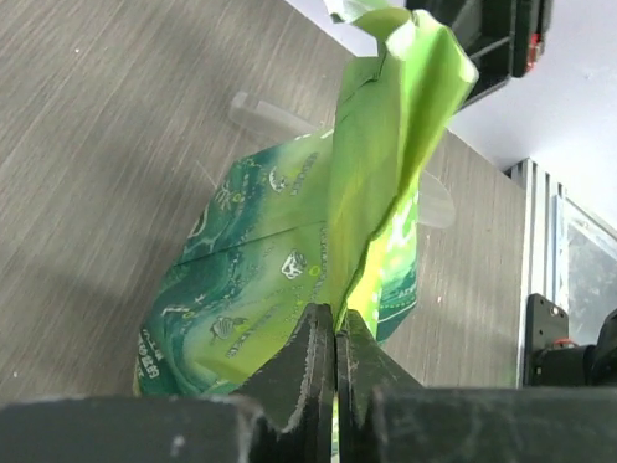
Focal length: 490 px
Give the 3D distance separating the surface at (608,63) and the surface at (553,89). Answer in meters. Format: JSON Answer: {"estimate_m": 0.065}
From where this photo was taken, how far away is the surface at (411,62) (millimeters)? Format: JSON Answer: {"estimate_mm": 129}
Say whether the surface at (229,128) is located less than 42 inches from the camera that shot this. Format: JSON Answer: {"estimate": true}
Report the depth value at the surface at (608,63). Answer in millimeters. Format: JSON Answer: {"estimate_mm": 543}
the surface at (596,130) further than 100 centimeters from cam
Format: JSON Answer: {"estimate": false}
